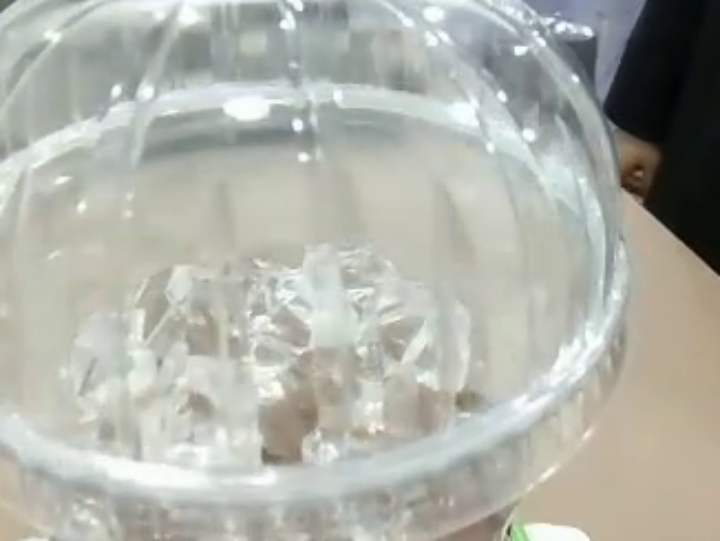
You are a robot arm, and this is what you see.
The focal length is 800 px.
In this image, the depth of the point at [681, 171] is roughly 696 millimeters.
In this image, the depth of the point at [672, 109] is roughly 732 millimeters.
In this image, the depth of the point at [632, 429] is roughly 418 millimeters.
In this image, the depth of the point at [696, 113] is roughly 681 millimeters.
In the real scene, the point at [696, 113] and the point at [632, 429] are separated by 385 millimeters, point to point.
